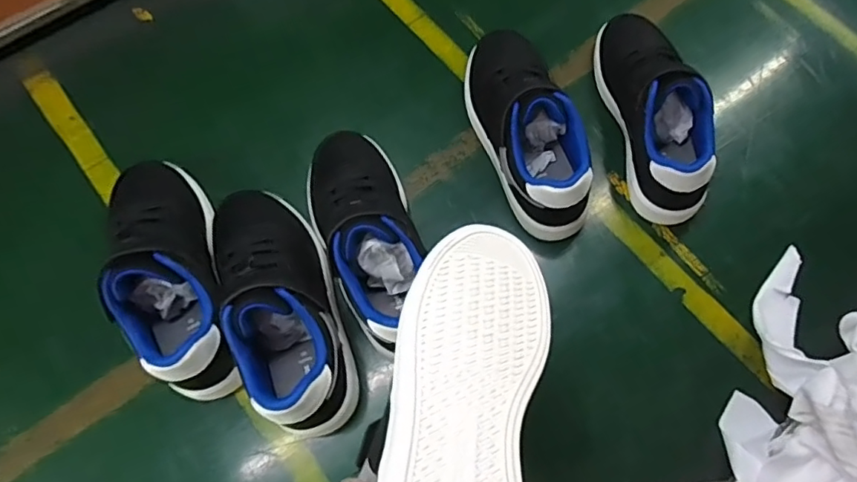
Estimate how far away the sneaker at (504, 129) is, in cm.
51.3
